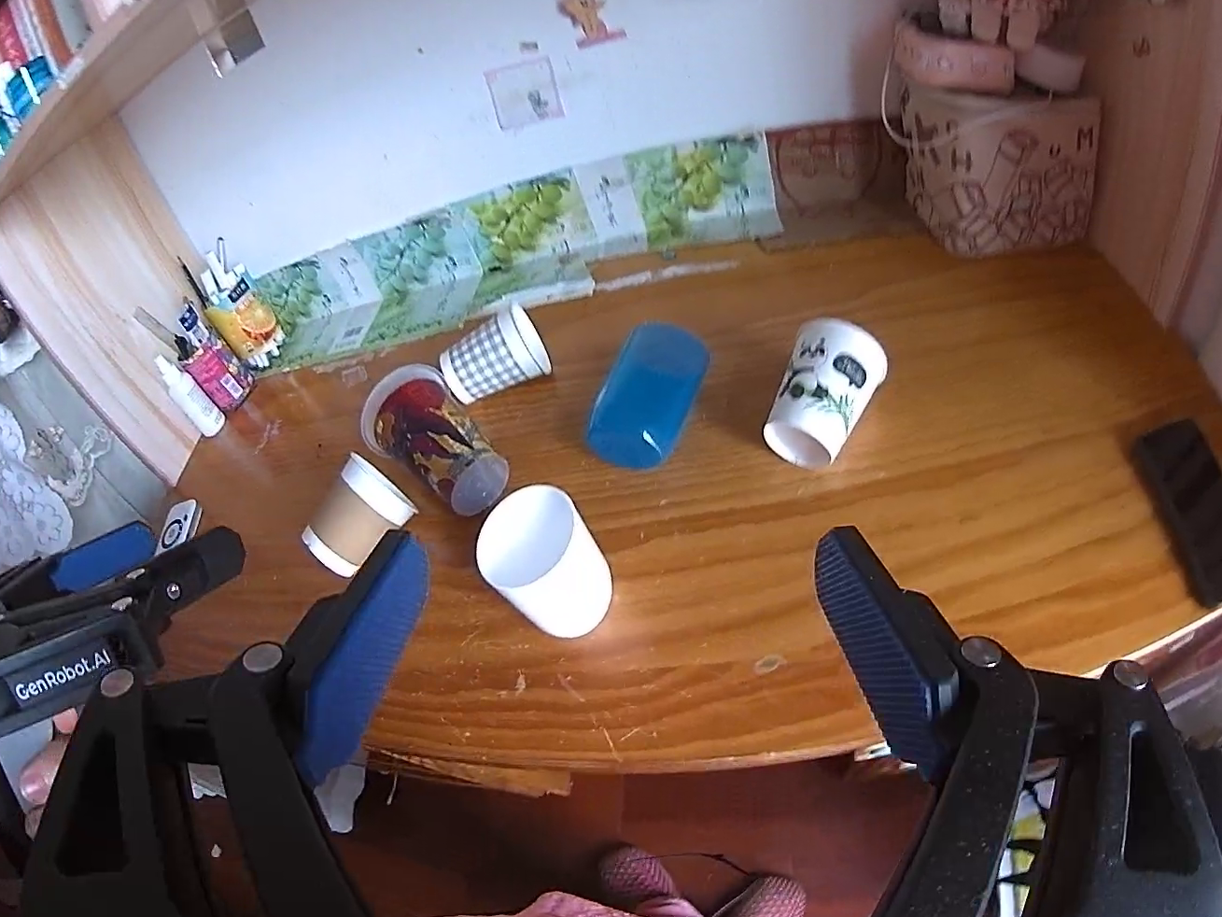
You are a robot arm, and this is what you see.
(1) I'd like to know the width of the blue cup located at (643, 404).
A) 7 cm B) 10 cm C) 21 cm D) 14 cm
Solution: A) 7 cm
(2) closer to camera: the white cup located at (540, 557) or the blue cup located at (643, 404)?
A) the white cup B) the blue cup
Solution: A) the white cup
